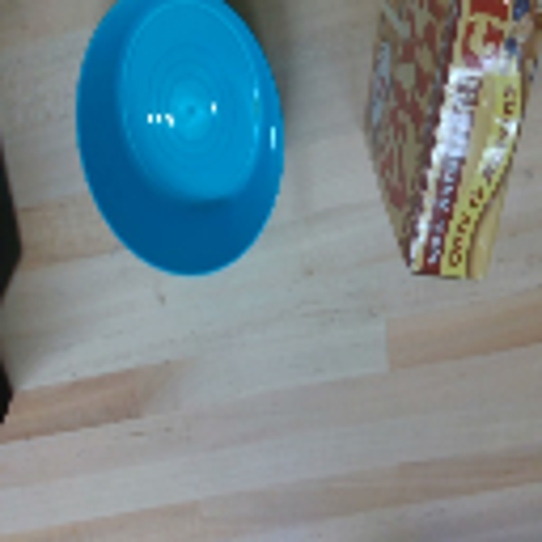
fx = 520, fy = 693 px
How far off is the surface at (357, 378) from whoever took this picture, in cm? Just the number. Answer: 48.5
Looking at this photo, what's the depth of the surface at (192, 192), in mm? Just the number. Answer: 432
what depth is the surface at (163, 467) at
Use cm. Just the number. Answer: 52.4
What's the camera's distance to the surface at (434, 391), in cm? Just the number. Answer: 48.6
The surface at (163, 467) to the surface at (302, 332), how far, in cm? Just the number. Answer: 18.0
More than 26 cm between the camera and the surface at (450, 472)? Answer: yes
